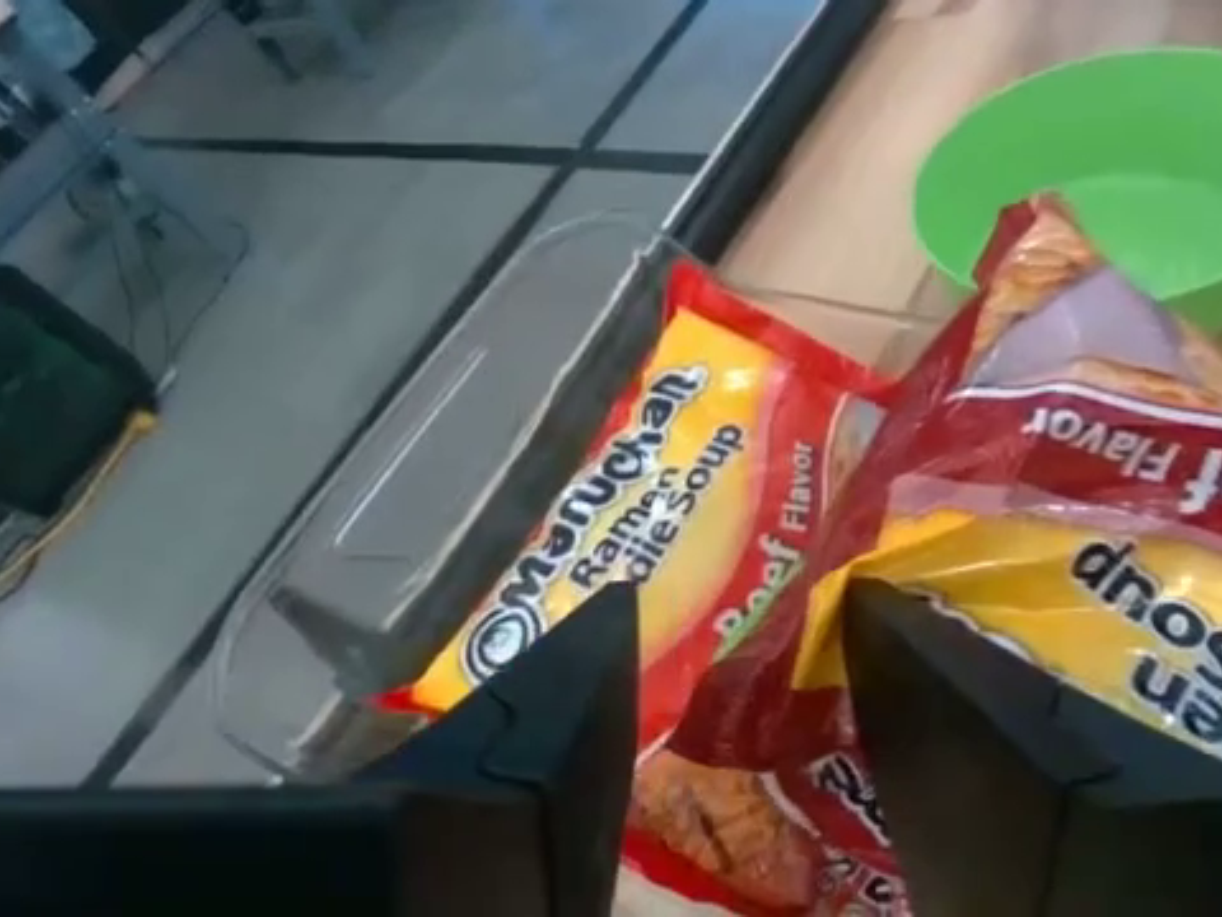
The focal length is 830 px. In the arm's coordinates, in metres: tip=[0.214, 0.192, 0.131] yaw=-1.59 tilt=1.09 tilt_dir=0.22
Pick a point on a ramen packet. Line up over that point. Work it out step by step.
Ramen packet: pixel (1098, 495)
Where the gripper would land: (949, 862)
Gap right in the picture ≈ 0.046 m
Gap up in the picture ≈ 0.012 m
Picture right, in the arm's axes = (cos(yaw), sin(yaw)) = (cos(-1.59), sin(-1.59)) = (-0.019, -1.000)
Picture up, in the arm's axes = (-sin(yaw), cos(yaw)) = (1.000, -0.019)
Move = gap right × picture right + gap up × picture up = 0.046 × (-0.019, -1.000) + 0.012 × (1.000, -0.019) = (0.011, -0.046) m
Goal = tip + move = (0.214, 0.192) + (0.011, -0.046) = (0.225, 0.146) m
Length of the move = √(0.011² + (-0.046)²) = 0.047 m
Lined up already (within 0.02 m)? 0.047 ≥ 0.02, so no
